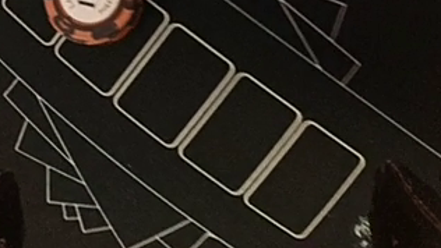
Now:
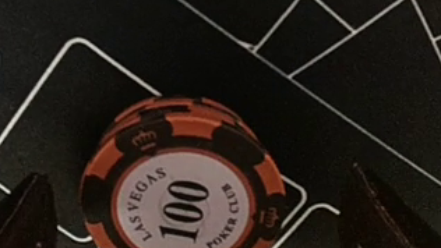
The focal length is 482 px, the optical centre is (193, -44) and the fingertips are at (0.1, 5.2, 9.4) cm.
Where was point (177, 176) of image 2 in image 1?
out of view
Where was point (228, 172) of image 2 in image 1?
out of view
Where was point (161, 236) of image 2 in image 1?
[78, 5]
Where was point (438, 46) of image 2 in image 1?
out of view
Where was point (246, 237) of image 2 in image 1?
[117, 7]
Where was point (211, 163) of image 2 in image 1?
out of view
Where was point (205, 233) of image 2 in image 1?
[98, 4]
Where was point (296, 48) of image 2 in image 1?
out of view
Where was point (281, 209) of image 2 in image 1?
out of view
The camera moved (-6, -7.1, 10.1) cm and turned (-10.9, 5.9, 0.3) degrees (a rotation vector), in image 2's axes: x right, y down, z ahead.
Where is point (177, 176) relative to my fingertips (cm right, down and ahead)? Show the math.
Same point in image 1: out of view, so can't triangulate
Depth by eye ≈ 8.4 cm
Right of the camera ≈ -0.3 cm
Down from the camera ≈ 4.1 cm
Offset = (right, down, depth) - fingertips = (-0.3, 4.1, 8.4) - (0.1, 5.2, 9.4) = (-0.4, -1.1, -1.0) cm
Between the fingers? maybe
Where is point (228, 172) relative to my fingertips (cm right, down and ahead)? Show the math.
Same point in image 1: out of view, so can't triangulate
Depth by eye ≈ 8.4 cm
Right of the camera ≈ 0.6 cm
Down from the camera ≈ 4.0 cm
Offset = (right, down, depth) - fingertips = (0.6, 4.0, 8.4) - (0.1, 5.2, 9.4) = (0.5, -1.2, -1.0) cm
Between the fingers? maybe
